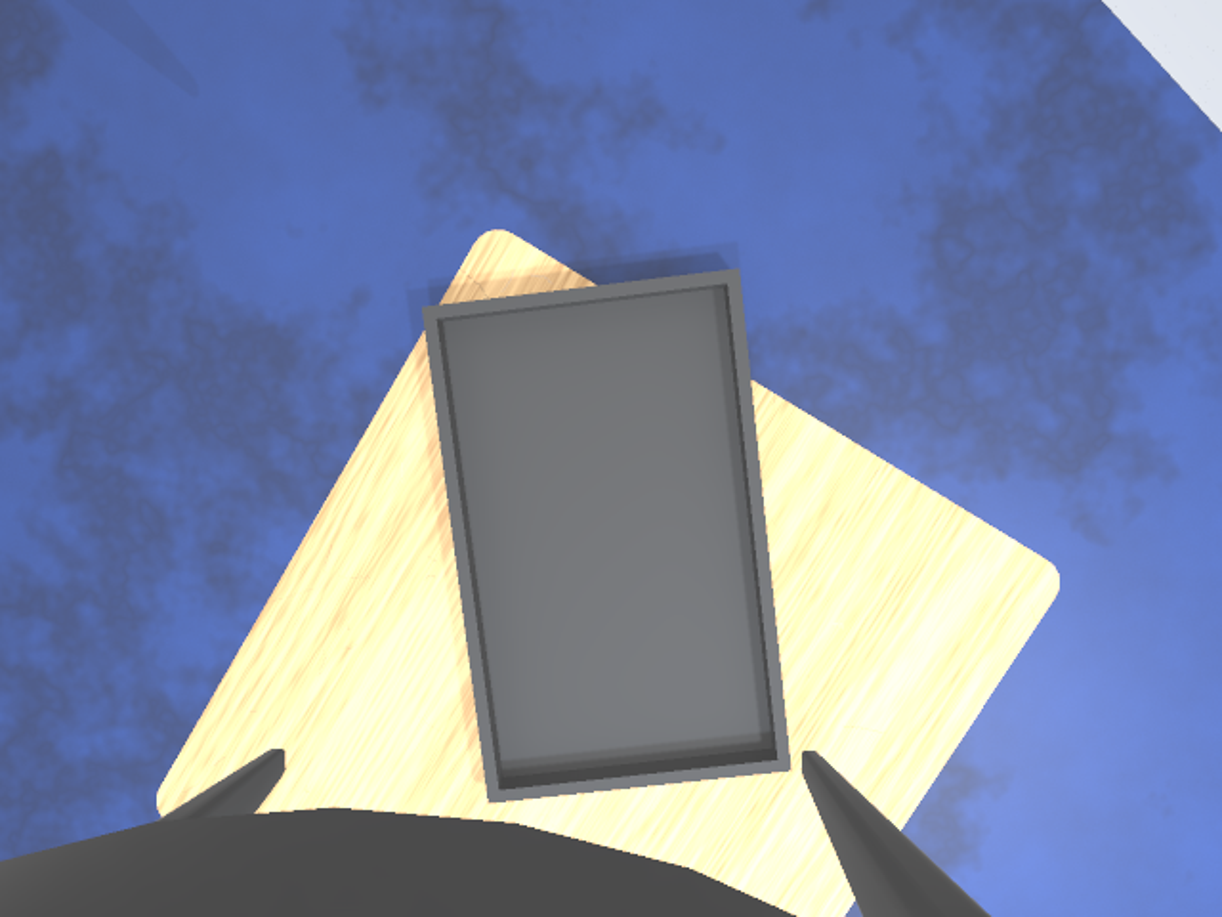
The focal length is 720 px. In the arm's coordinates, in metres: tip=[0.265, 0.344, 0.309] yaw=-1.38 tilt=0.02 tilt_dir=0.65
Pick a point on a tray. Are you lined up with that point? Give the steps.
Tray: at (610, 535)
Going straight down, the gripper lands at: (596, 515)
Offset right in the picture ~ 0.007 m
Offset up in the picture ~ -0.010 m
Picture right, in the arm's axes = (cos(yaw), sin(yaw)) = (cos(-1.38), sin(-1.38)) = (0.190, -0.982)
Picture up, in the arm's axes = (-sin(yaw), cos(yaw)) = (0.982, 0.190)
Move = offset right * picture right + offset up * picture up = 0.007 * (0.190, -0.982) + (-0.010) * (0.982, 0.190) = (-0.008, -0.009) m
New position = tip + move = (0.265, 0.344) + (-0.008, -0.009) = (0.257, 0.335) m
Length of the move = sqrt((-0.008)**2 + (-0.009)**2) = 0.012 m
Lined up (within 0.02 m)? 0.012 < 0.02, so yes
